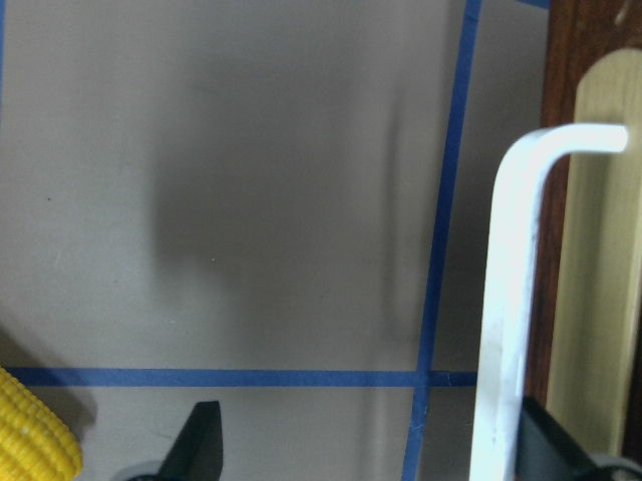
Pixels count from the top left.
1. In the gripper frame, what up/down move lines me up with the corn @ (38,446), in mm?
Down 39mm.
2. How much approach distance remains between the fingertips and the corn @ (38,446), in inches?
About 1.6in.
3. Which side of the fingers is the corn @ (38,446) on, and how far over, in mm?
Left 140mm.
